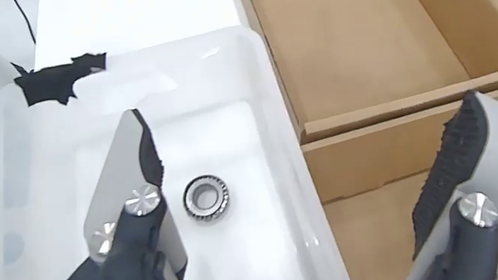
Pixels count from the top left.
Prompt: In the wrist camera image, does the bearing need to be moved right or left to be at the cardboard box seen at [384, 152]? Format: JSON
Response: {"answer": "right"}

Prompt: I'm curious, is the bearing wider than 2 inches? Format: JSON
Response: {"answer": false}

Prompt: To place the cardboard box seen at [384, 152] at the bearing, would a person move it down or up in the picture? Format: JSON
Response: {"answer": "down"}

